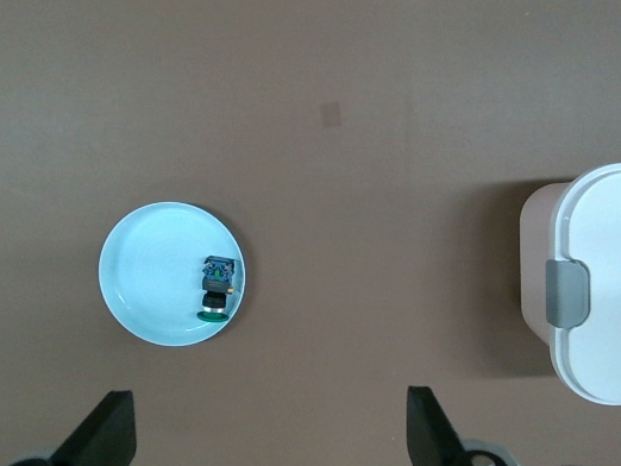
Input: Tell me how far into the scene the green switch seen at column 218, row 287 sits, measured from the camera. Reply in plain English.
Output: The image puts the green switch seen at column 218, row 287 at a depth of 56.4 cm.
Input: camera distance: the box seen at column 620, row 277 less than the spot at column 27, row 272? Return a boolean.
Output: true
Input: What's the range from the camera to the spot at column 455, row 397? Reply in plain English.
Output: The z-distance from the camera to the spot at column 455, row 397 is 61.2 cm.
